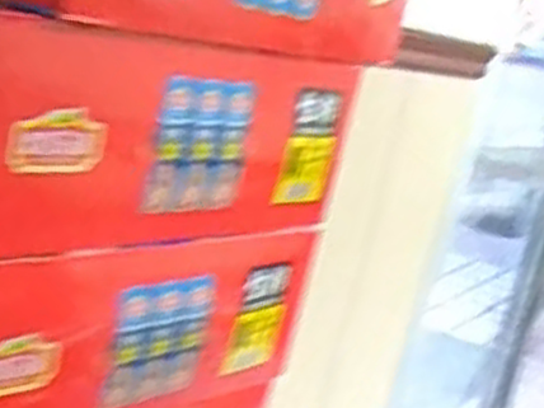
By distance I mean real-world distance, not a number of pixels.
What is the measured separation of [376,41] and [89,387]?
35.9 cm

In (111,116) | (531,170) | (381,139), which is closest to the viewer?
(111,116)

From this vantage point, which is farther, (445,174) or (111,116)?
(445,174)

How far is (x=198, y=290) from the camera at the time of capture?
67.7cm

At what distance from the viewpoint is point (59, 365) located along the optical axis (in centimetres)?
58.1

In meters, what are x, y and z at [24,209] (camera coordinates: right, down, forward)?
(-0.139, 0.003, 0.528)

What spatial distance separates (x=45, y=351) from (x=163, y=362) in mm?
116

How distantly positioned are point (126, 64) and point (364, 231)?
1146 millimetres

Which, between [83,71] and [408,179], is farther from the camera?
[408,179]

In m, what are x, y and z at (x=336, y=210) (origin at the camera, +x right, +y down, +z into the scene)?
(0.105, 0.011, 1.630)

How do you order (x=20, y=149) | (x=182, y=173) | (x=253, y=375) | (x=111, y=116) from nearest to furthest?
(x=20, y=149) → (x=111, y=116) → (x=182, y=173) → (x=253, y=375)

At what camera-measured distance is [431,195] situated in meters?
1.717

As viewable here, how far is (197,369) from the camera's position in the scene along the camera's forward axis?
2.320 feet

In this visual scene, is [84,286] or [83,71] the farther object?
[84,286]

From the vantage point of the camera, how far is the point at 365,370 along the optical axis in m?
1.756

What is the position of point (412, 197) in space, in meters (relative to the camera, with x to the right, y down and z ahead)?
(0.239, -0.010, 1.697)

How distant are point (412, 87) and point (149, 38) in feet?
3.563

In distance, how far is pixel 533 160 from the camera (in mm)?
2612

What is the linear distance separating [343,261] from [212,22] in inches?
43.10

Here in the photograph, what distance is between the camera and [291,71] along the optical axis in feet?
2.287

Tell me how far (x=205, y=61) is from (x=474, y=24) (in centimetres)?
125.3

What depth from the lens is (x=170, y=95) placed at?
1.959ft

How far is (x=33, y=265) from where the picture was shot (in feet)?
1.780
